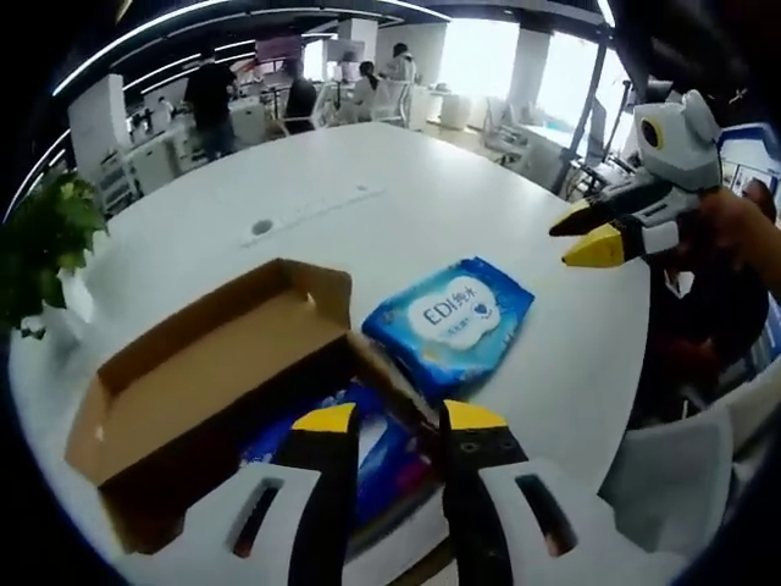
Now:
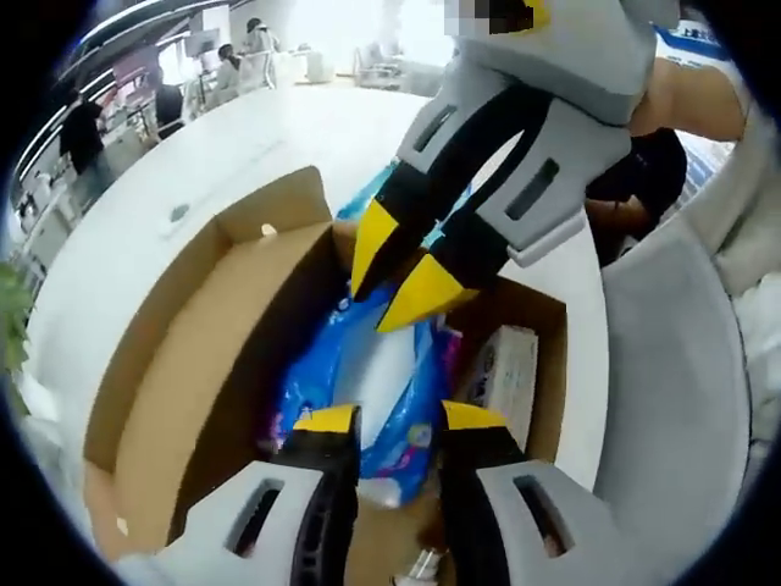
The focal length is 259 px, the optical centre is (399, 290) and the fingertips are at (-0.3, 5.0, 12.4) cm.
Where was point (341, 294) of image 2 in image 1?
[342, 386]
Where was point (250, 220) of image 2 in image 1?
[302, 281]
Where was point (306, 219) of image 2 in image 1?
[334, 314]
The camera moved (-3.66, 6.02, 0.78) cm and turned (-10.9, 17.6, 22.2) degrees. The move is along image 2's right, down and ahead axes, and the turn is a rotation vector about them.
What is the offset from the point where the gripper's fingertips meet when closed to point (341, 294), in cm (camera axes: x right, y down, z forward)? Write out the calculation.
Same point in image 1: (342, 386)
Lens distortion: too large to triangulate
Estimated depth ≈ 16.7 cm
Right of the camera ≈ -3.9 cm
Down from the camera ≈ 0.3 cm
Offset = (right, down, depth) - fingertips = (-3.9, 0.3, 16.7) - (-0.3, 5.0, 12.4) = (-3.6, -4.7, 4.3) cm
Would closing now pinch that exact spot? no
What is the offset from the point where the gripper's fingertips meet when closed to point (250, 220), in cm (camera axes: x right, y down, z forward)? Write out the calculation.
Same point in image 1: (302, 281)
Lens distortion: too large to triangulate
Estimated depth ≈ 18.7 cm
Right of the camera ≈ -12.6 cm
Down from the camera ≈ -6.0 cm
Offset = (right, down, depth) - fingertips = (-12.6, -6.0, 18.7) - (-0.3, 5.0, 12.4) = (-12.3, -11.0, 6.3) cm
Would closing now pinch that exact spot? no
